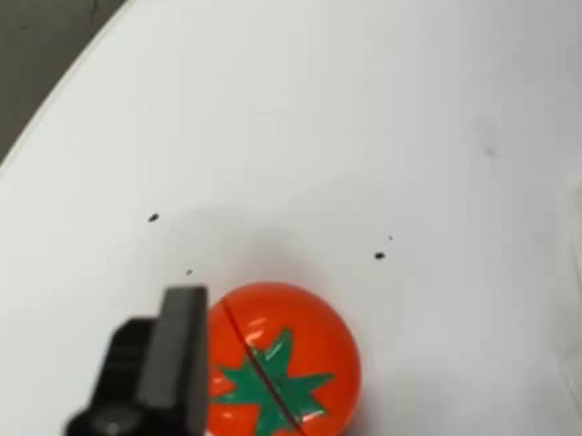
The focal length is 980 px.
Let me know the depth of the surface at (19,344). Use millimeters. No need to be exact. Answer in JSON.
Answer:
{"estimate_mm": 353}
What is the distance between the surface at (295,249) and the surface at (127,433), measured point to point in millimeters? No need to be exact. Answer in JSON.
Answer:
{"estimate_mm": 241}
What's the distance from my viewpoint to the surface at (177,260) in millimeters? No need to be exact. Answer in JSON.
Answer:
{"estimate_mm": 351}
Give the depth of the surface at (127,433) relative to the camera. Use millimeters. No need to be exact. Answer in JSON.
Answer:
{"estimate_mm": 112}
